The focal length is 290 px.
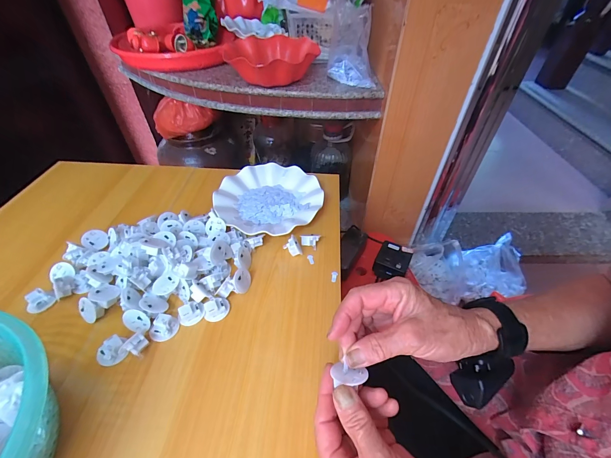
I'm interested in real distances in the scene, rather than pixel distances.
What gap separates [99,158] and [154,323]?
1069mm

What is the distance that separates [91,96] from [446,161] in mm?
1171

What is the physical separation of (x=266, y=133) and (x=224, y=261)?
0.94m

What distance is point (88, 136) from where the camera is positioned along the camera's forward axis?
1077mm

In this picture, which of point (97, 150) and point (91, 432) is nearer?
point (91, 432)

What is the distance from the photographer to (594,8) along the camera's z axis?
4.598ft

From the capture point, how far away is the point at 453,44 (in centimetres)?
56.2

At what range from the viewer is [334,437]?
0.24 meters

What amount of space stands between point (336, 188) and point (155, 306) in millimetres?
374

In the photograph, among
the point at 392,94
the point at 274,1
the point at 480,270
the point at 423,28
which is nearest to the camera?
the point at 423,28

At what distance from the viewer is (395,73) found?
56.4cm

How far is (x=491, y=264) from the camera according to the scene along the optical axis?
38.07 inches

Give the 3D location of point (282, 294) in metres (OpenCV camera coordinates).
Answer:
(-0.031, 0.089, 0.392)

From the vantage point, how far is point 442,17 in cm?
51.6

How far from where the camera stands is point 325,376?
263 millimetres

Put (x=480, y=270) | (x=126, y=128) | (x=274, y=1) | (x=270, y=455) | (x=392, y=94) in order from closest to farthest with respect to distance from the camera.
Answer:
(x=270, y=455) < (x=392, y=94) < (x=274, y=1) < (x=480, y=270) < (x=126, y=128)

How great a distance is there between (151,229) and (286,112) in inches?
16.92

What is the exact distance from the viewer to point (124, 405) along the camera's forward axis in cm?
29.6

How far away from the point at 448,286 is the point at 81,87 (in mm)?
1369

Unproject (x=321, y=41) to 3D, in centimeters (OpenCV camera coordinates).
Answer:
(4.2, -50.2, 77.4)

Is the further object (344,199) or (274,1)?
(344,199)

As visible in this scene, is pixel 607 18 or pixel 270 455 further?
pixel 607 18

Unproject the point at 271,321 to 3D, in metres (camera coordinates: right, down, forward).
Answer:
(-0.042, 0.116, 0.362)
